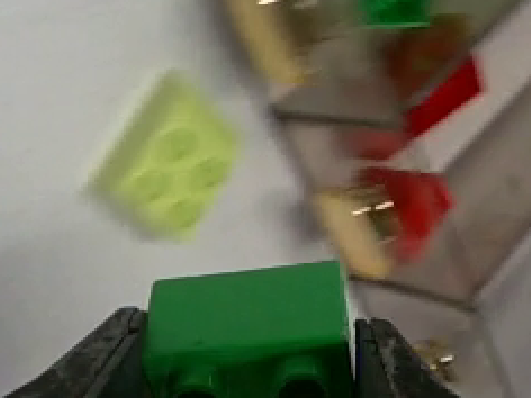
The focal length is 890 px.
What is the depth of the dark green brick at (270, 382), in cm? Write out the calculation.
Physical size: about 2.9 cm
Edge pixels: (151, 392), (351, 376)
Apparent size = sqrt((351 - 151)^2 + (392 - 376)^2) = 201 px
Distance from the camera = focal length * physical size / apparent size = 890 * 2.9 / 201 = 12.8 cm
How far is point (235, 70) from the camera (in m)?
0.313
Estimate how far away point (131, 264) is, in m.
0.299
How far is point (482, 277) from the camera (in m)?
0.327
